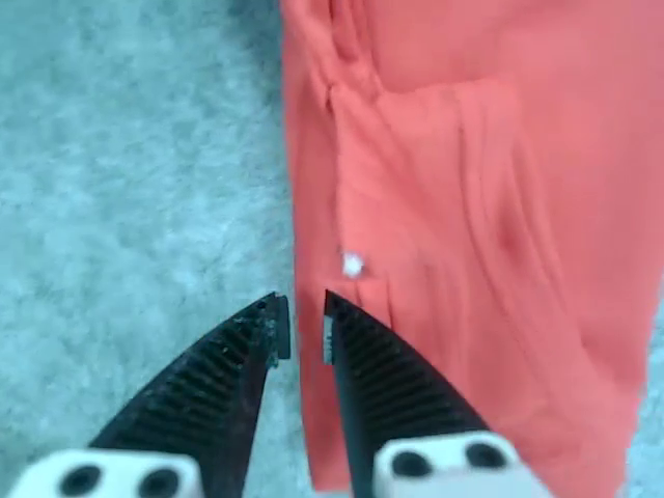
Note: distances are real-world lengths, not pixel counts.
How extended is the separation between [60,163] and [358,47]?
0.294ft

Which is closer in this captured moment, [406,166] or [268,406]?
[406,166]

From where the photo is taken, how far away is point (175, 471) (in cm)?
7.2

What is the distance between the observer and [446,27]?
0.407ft

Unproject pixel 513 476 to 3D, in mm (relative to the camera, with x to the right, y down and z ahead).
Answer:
(29, 36, 72)

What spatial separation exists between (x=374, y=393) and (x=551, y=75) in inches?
3.94

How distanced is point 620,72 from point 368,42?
71mm

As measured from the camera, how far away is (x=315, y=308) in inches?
5.81

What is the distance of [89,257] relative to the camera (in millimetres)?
148

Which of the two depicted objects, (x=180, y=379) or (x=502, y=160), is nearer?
(x=180, y=379)

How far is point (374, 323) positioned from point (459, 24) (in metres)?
0.081

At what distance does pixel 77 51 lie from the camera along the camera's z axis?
123 mm

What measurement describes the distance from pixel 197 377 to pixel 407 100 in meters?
0.089

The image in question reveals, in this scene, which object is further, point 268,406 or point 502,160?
point 268,406

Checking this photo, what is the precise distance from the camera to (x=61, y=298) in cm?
15.3

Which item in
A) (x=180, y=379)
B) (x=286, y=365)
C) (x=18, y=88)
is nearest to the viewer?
(x=180, y=379)

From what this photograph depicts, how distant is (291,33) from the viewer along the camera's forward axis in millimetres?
122

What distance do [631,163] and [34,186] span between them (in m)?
0.175

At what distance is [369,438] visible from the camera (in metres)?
0.084

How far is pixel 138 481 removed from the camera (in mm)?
69

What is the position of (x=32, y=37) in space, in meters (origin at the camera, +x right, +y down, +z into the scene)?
(-0.075, -0.052, 0.121)

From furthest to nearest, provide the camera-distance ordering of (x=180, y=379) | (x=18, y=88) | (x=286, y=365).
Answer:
1. (x=286, y=365)
2. (x=18, y=88)
3. (x=180, y=379)

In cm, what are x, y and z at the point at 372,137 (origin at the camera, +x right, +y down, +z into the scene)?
(1.3, -2.9, 13.1)
